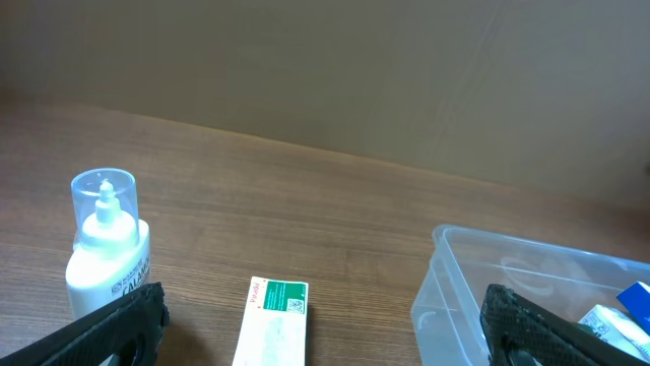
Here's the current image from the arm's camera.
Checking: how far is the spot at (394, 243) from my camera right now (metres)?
It's roughly 0.421 m from the lens.
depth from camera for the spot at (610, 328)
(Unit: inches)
It's 12.1 in away.
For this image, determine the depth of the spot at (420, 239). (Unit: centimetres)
Somewhere near 44.1 cm.
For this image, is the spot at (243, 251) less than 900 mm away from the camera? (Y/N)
Y.
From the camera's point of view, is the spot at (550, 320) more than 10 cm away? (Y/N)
N.
